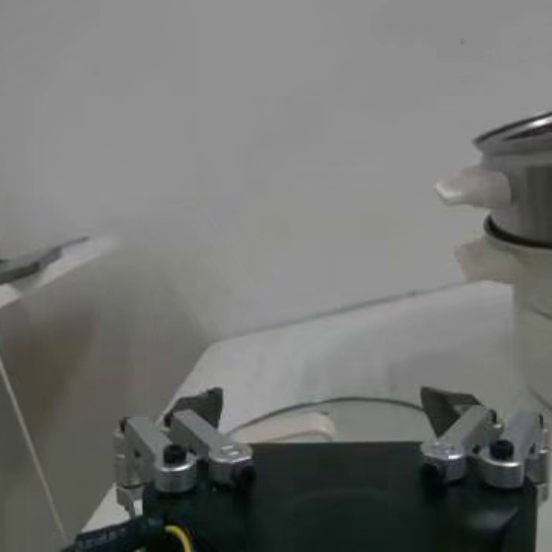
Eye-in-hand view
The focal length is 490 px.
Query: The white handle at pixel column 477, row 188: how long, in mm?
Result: Around 57 millimeters long.
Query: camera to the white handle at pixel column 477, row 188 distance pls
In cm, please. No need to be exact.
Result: Close to 36 centimeters.
